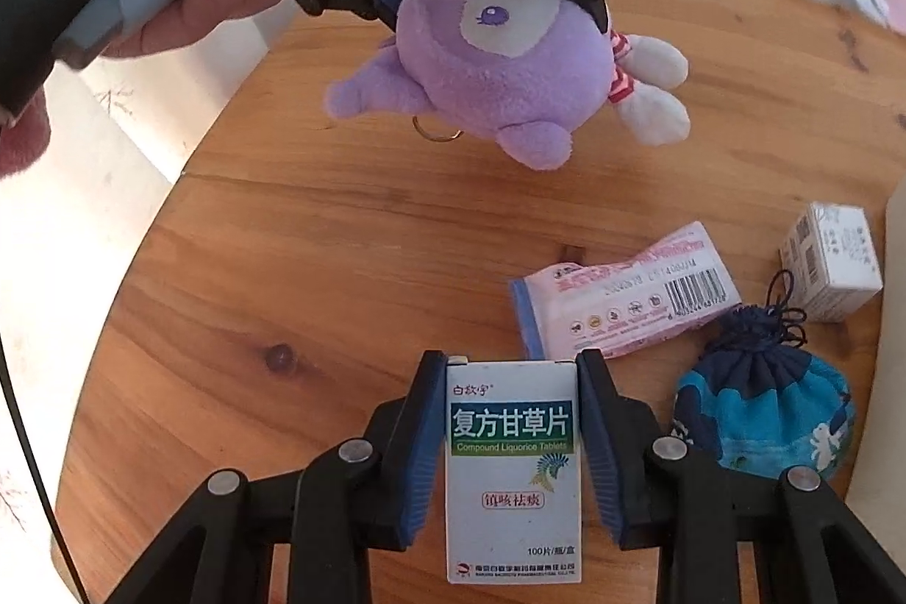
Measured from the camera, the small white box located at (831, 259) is 6.0 in away.
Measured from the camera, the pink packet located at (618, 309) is 6.6 in away.
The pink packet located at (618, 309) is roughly 1.3 in across.
